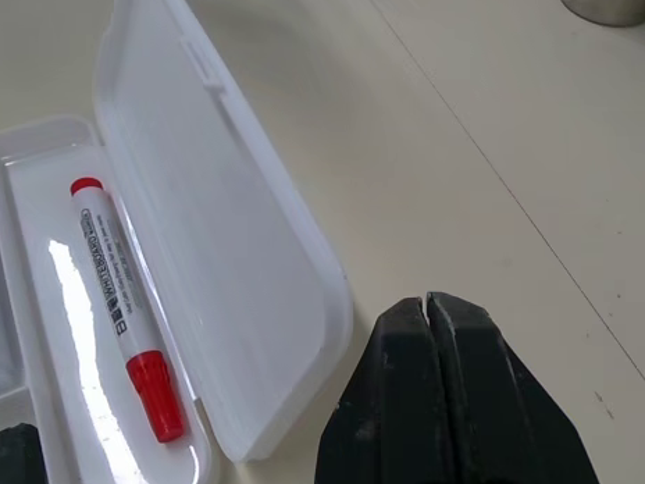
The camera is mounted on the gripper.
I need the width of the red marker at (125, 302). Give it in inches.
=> 0.6in
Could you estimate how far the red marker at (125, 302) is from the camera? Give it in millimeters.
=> 240mm
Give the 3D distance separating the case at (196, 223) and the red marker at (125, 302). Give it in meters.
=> 0.056m
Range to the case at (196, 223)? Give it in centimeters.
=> 21.7cm
